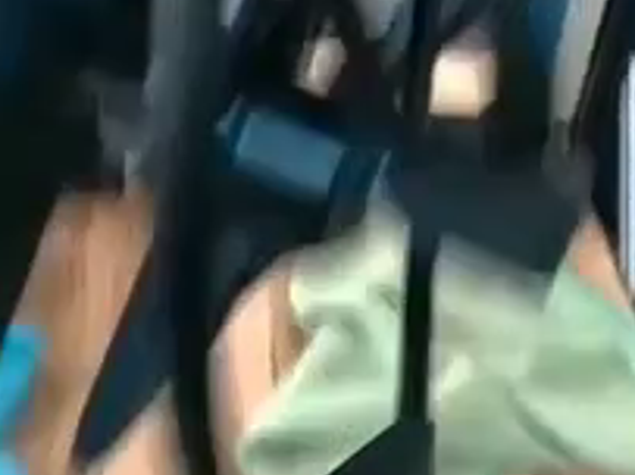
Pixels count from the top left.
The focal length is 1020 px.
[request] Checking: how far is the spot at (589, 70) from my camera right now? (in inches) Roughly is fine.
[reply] Approximately 26 in.
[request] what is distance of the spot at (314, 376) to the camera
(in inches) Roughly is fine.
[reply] Approximately 20 in.
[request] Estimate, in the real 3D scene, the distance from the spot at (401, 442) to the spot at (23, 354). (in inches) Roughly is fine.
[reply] Approximately 18 in.
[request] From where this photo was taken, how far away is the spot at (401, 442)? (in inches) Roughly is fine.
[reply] Approximately 4 in.
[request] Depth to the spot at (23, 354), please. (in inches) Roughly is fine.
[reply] Approximately 21 in.
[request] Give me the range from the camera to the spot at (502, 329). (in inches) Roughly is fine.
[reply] Approximately 22 in.
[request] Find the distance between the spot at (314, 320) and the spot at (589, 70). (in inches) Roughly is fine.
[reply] Approximately 10 in.
